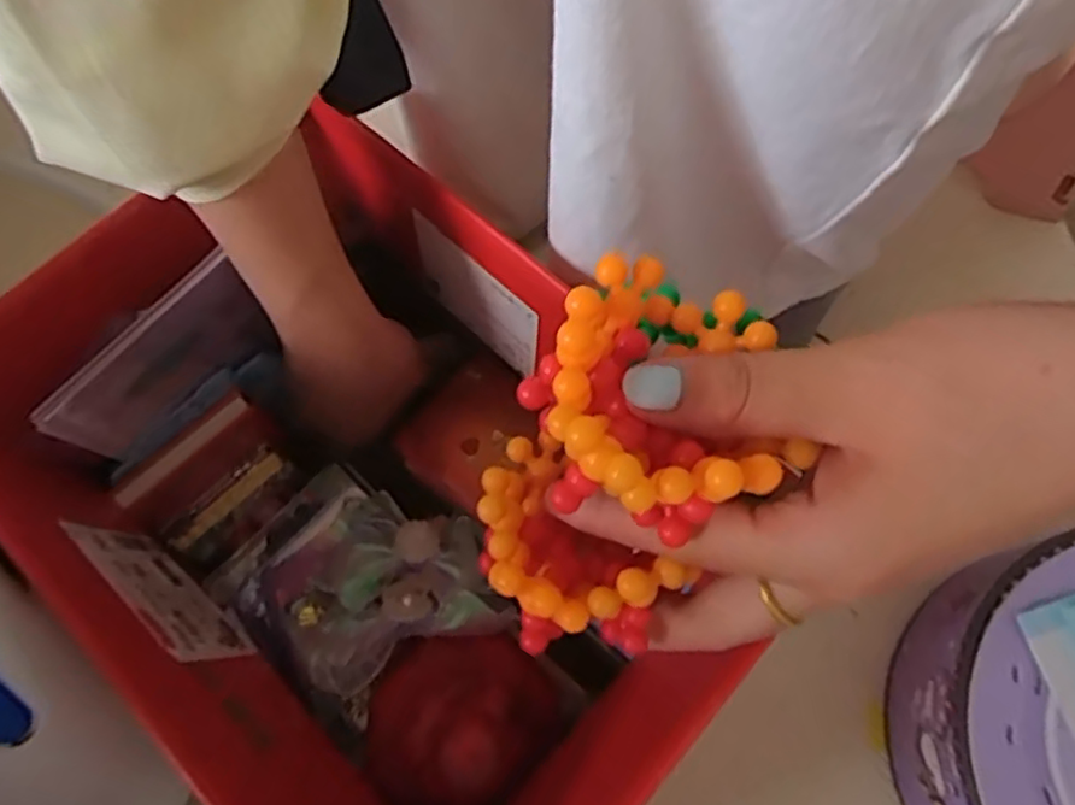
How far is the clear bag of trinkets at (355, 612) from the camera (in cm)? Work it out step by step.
Endpoints: (279, 669), (471, 518)
True span ~ 10.9 cm
Apparent span = sqrt((471 - 279)**2 + (669 - 518)**2) = 244 px
Focal length ~ 790 px
Distance from the camera = focal length * true span / apparent span = 790 * 10.9 / 244 = 35.3 cm
